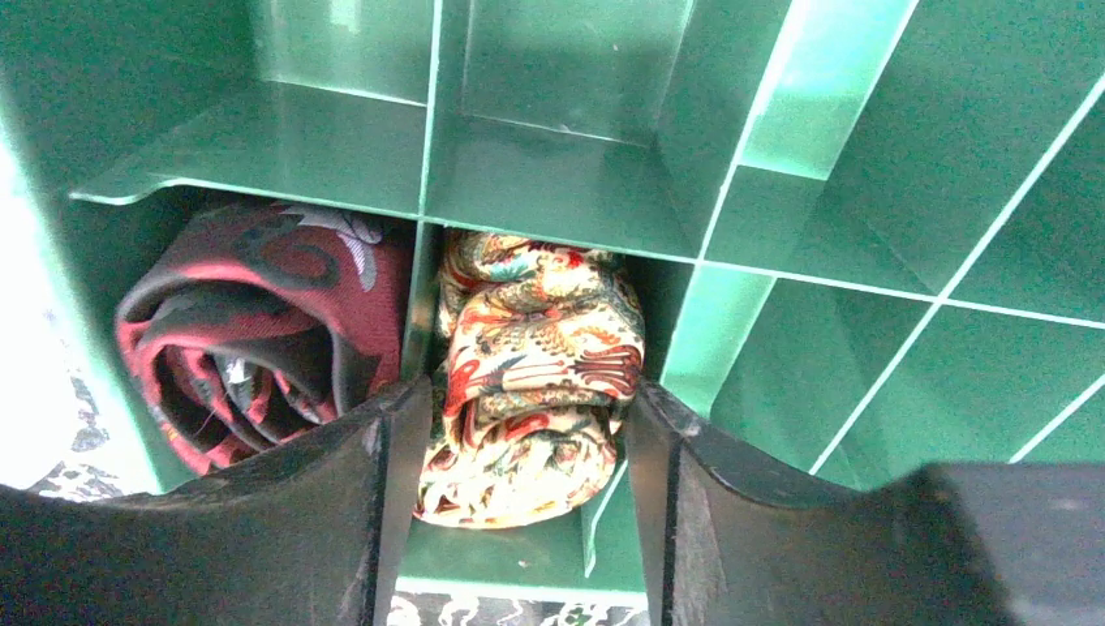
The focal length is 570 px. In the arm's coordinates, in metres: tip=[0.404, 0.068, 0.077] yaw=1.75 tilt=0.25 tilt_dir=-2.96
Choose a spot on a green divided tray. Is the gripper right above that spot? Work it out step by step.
Green divided tray: at (830, 157)
Going straight down, the gripper lands at: (523, 385)
Gap right in the picture ≈ 0.096 m
Gap up in the picture ≈ 0.041 m
Picture right, in the arm's axes = (cos(yaw), sin(yaw)) = (cos(1.75), sin(1.75)) = (-0.178, 0.984)
Picture up, in the arm's axes = (-sin(yaw), cos(yaw)) = (-0.984, -0.178)
Move = gap right * picture right + gap up * picture up = 0.096 * (-0.178, 0.984) + 0.041 * (-0.984, -0.178) = (-0.057, 0.087) m
Target = tip + move = (0.404, 0.068) + (-0.057, 0.087) = (0.347, 0.155) m
Distance to move = sqrt((-0.057)^2 + 0.087^2) = 0.104 m
Lined up (within 0.02 m)? 0.104 >= 0.02, so no
